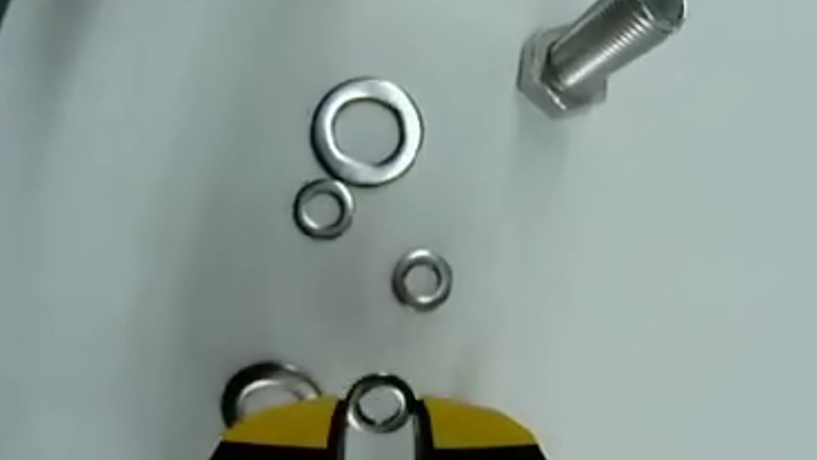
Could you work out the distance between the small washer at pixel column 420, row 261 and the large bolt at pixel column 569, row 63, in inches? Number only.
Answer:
3.1
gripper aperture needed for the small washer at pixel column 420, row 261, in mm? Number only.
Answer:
20
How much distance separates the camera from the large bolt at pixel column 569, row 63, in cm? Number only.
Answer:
12.9
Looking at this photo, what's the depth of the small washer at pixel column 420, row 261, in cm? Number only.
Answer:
15.0
